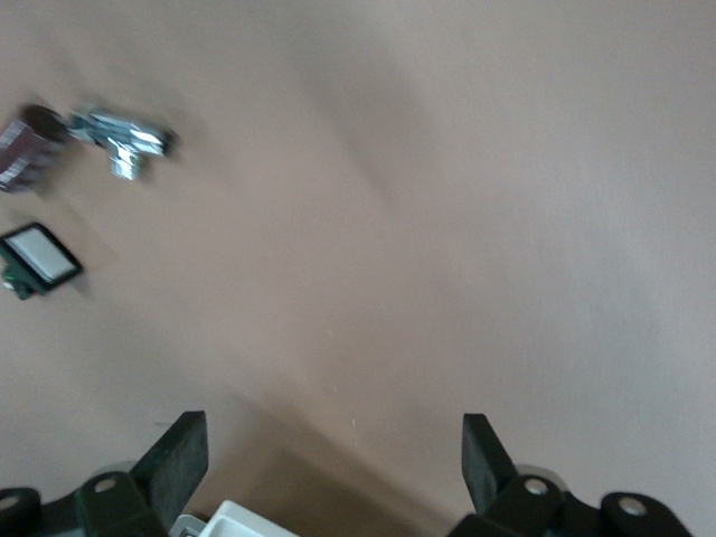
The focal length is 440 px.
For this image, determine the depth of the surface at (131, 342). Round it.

36 centimetres.

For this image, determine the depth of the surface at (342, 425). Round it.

36 centimetres.

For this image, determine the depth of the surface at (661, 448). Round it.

31 centimetres.

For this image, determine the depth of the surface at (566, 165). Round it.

24 centimetres.

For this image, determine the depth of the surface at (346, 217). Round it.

28 centimetres.

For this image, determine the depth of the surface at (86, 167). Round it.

30 centimetres.

